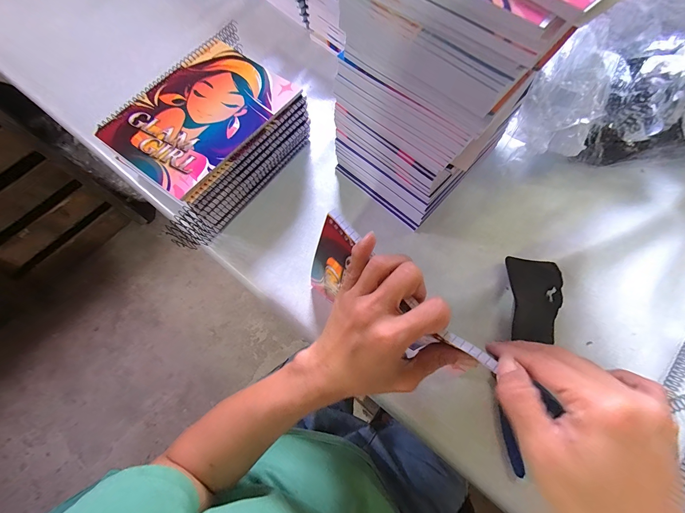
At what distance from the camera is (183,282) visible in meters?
1.159

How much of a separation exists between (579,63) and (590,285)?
0.886 ft

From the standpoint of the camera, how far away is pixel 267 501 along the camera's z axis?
24.0 cm

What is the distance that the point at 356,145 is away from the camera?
36.0cm

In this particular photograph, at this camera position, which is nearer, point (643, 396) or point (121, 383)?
point (643, 396)

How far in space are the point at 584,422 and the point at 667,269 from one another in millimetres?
368

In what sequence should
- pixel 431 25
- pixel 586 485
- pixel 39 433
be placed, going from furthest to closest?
1. pixel 39 433
2. pixel 431 25
3. pixel 586 485

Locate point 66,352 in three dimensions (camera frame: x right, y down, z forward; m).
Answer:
(-1.027, 0.359, 1.082)

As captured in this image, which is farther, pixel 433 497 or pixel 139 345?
pixel 139 345

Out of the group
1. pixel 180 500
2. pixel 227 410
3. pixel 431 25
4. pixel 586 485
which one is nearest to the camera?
pixel 586 485

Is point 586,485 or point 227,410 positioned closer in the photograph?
point 586,485

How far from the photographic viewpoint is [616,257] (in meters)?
0.369

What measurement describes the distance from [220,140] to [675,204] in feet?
1.948

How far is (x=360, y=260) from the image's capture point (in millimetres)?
218

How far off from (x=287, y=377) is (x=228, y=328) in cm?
97.3

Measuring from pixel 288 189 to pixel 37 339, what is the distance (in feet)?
4.390

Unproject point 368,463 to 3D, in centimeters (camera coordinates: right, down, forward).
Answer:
(3.4, 27.5, 38.5)

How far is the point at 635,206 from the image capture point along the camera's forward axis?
39.2 cm

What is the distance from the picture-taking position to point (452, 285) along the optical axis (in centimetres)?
35.9

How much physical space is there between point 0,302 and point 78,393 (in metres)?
0.432

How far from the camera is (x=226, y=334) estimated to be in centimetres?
111.4

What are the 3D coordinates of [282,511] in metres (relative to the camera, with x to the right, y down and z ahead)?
(-0.049, 0.210, 0.238)

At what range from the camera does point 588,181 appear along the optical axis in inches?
16.35
